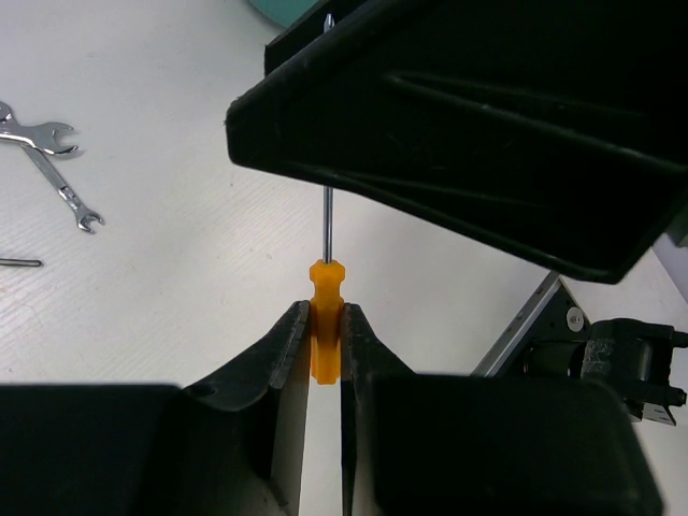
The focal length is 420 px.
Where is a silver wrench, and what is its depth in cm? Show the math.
Location: (84, 214)
Edge pixels: (23, 149), (89, 222)
Apparent size = sqrt((89 - 23)**2 + (222 - 149)**2) = 98 px
Physical size ~ 6.6 cm
Distance = focal length * physical size / apparent size = 420 * 6.6 / 98 = 28.3 cm
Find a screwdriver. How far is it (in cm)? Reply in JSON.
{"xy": [328, 273], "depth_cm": 13.2}
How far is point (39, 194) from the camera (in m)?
0.291
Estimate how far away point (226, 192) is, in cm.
34.8
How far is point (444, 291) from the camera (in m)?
0.430
